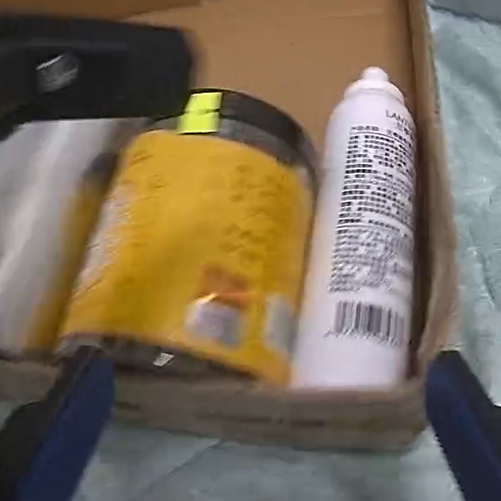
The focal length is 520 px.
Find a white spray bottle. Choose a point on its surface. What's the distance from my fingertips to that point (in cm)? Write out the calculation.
Where the fingertips would meet: pixel (272, 354), depth ≈ 12.9 cm
White spray bottle: pixel (368, 227), depth ≈ 19.4 cm
Ahead = object depth - fingertip depth = 19.4 - 12.9 = 6.5 cm
Right of the fingertips ≈ 3.7 cm
Down from the fingertips ≈ -3.0 cm
Total distance = sqrt(ahead^2 + right^2 + down^2) = sqrt(6.5^2 + 3.7^2 + (-3.0)^2) = 8.1 cm
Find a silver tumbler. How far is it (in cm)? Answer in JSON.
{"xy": [14, 227], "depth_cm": 19.3}
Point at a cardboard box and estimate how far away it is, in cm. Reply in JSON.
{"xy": [263, 406], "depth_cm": 14.7}
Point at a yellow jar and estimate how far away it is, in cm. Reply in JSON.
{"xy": [202, 235], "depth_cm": 16.5}
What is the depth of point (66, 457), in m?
0.086
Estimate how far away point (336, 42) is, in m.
0.344
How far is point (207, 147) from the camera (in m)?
0.183
